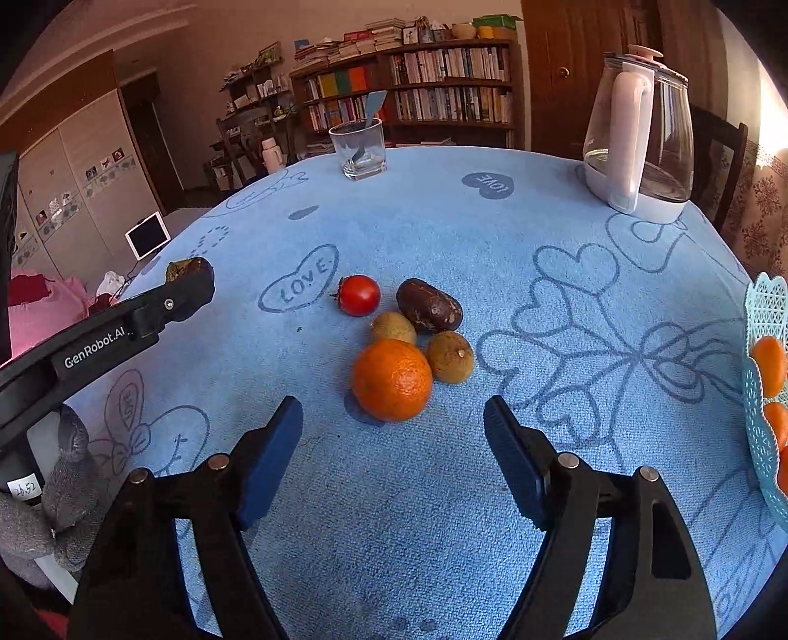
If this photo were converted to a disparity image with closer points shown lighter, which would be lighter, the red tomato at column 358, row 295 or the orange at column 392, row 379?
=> the orange
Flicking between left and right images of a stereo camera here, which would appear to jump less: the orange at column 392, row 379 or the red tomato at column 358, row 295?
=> the red tomato
